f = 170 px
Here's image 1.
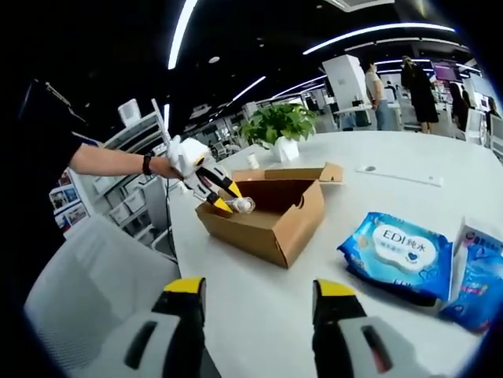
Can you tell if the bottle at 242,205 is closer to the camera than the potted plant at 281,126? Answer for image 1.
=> Yep.
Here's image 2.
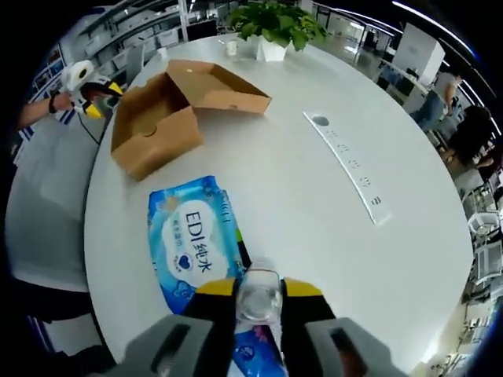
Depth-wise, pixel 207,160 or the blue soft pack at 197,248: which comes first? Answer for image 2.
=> blue soft pack at 197,248
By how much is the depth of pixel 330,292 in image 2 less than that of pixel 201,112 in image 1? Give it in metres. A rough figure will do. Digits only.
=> 4.55
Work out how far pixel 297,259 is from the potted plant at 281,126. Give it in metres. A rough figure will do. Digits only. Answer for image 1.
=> 0.61
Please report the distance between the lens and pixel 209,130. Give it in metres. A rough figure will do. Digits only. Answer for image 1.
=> 5.35
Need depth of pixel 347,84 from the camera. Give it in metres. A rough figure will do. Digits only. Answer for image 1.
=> 3.62
